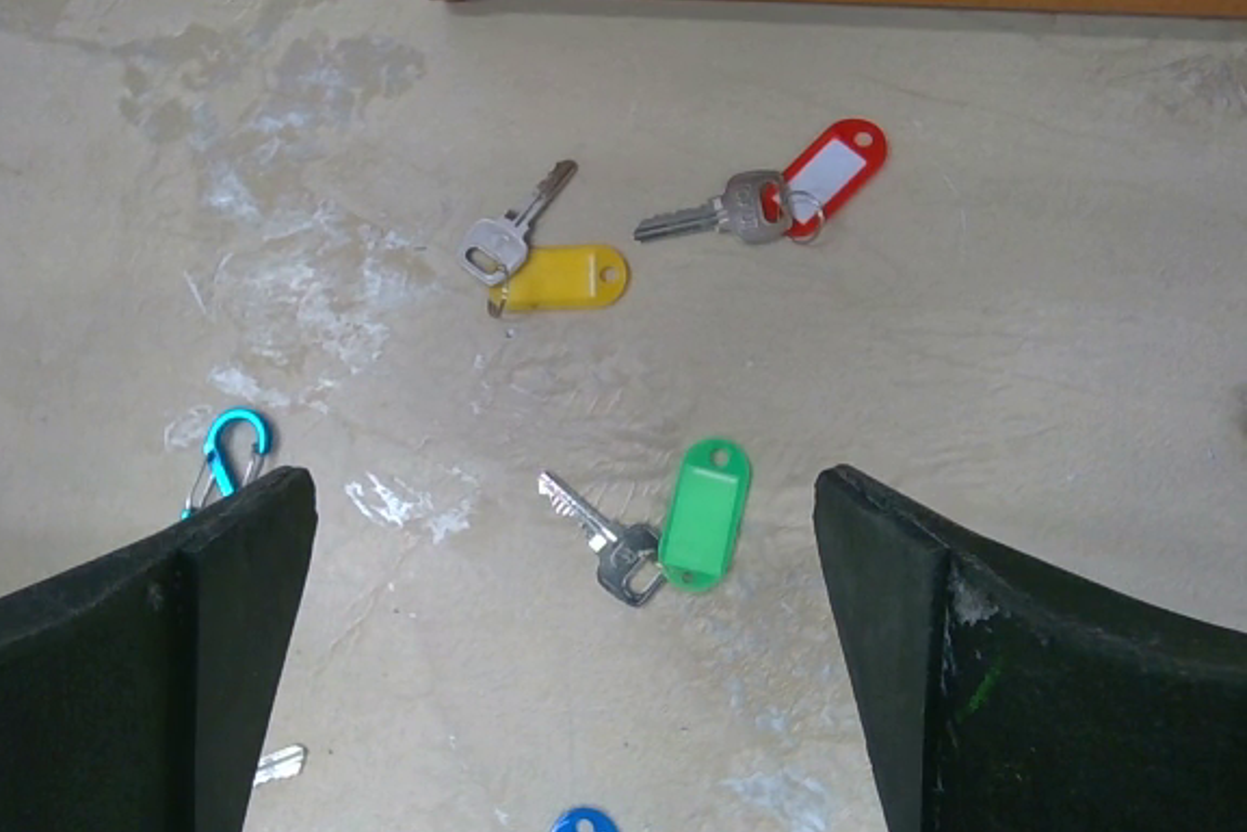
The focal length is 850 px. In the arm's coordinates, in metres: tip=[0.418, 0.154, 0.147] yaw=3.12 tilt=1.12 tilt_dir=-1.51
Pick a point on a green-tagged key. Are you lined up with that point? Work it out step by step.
Green-tagged key: pixel (696, 544)
Spot straight below the gripper: (638, 530)
Error right in the image: about 0.019 m
Error up in the image: about -0.005 m
Image right, in the arm's axes = (cos(yaw), sin(yaw)) = (cos(3.12), sin(3.12)) = (-1.000, 0.022)
Image up, in the arm's axes = (-sin(yaw), cos(yaw)) = (-0.022, -1.000)
Move = error right * image right + error up * image up = 0.019 * (-1.000, 0.022) + (-0.005) * (-0.022, -1.000) = (-0.019, 0.005) m
Target = tip + move = (0.418, 0.154) + (-0.019, 0.005) = (0.399, 0.159) m
Length of the move = sqrt((-0.019)^2 + 0.005^2) = 0.01965 m
Lined up (within 0.02 m)? 0.01965 < 0.02, so yes
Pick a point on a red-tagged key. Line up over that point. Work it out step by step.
Red-tagged key: pixel (845, 157)
Spot straight below the gripper: (638, 530)
Error right in the image: about 0.073 m
Error up in the image: about 0.122 m
Image right, in the arm's axes = (cos(yaw), sin(yaw)) = (cos(3.12), sin(3.12)) = (-1.000, 0.022)
Image up, in the arm's axes = (-sin(yaw), cos(yaw)) = (-0.022, -1.000)
Move = error right * image right + error up * image up = 0.073 * (-1.000, 0.022) + 0.122 * (-0.022, -1.000) = (-0.076, -0.120) m
Target = tip + move = (0.418, 0.154) + (-0.076, -0.120) = (0.342, 0.034) m
Length of the move = sqrt((-0.076)^2 + (-0.120)^2) = 0.142 m
Lined up before moving (within 0.02 m)? 0.142 >= 0.02, so no
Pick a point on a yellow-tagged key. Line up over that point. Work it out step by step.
Yellow-tagged key: pixel (561, 276)
Spot straight below the gripper: (638, 530)
Error right in the image: about -0.023 m
Error up in the image: about 0.086 m
Image right, in the arm's axes = (cos(yaw), sin(yaw)) = (cos(3.12), sin(3.12)) = (-1.000, 0.022)
Image up, in the arm's axes = (-sin(yaw), cos(yaw)) = (-0.022, -1.000)
Move = error right * image right + error up * image up = -0.023 * (-1.000, 0.022) + 0.086 * (-0.022, -1.000) = (0.021, -0.087) m
Target = tip + move = (0.418, 0.154) + (0.021, -0.087) = (0.439, 0.067) m
Length of the move = sqrt(0.021^2 + (-0.087)^2) = 0.089 m
Lined up before moving (within 0.02 m)? 0.089 >= 0.02, so no
